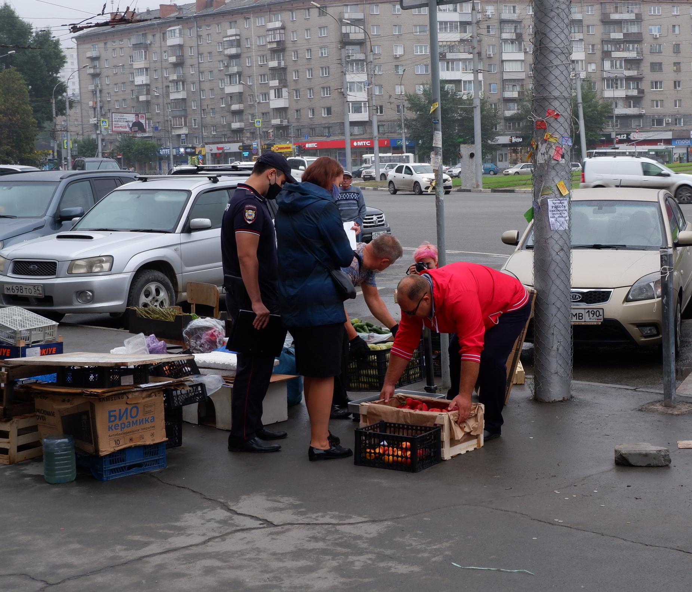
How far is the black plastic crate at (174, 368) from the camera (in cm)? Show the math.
Opposite edges: (149, 373), (197, 366)
Real size ≈ 33.2 cm
Size in the image = sqrt((197 - 149)^2 + (373 - 366)^2) = 49 px
Focal length ≈ 880 px
Distance from the camera = focal length * real size / size in the image = 880 * 33.2 / 49 = 596.2 cm
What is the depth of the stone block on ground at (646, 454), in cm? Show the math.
Opposite edges: (614, 454), (670, 456)
Real size ≈ 33.8 cm
Size in the image = sqrt((670 - 614)^2 + (456 - 454)^2) = 56 px
Distance from the camera = focal length * real size / size in the image = 880 * 33.8 / 56 = 531.1 cm
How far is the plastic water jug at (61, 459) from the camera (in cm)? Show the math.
Opposite edges: (59, 435), (59, 483)
Real size ≈ 28.3 cm
Size in the image = 483 - 435 = 48 px
Distance from the camera = focal length * real size / size in the image = 880 * 28.3 / 48 = 518.8 cm
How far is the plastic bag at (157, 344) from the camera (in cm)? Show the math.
Opposite edges: (146, 345), (166, 345)
Real size ≈ 17.2 cm
Size in the image = 166 - 146 = 20 px
Distance from the camera = focal length * real size / size in the image = 880 * 17.2 / 20 = 756.8 cm
